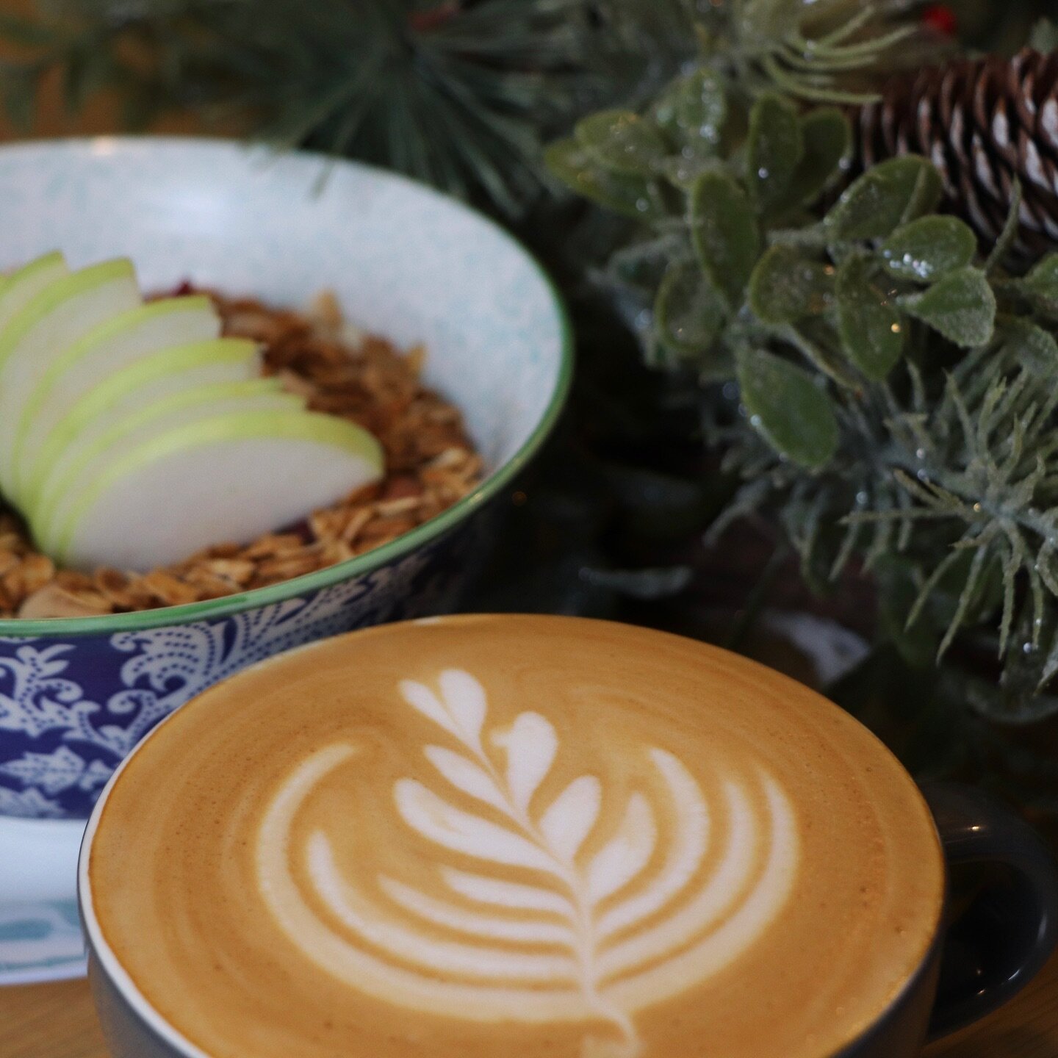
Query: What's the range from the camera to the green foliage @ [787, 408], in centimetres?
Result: 31.4
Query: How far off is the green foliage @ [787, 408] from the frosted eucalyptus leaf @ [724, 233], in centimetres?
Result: 3.2
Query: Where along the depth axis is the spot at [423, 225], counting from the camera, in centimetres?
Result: 39.2
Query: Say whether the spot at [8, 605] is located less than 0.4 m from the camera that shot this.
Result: yes
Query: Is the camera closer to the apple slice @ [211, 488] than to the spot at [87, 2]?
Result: yes
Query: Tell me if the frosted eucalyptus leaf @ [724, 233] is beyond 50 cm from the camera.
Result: no
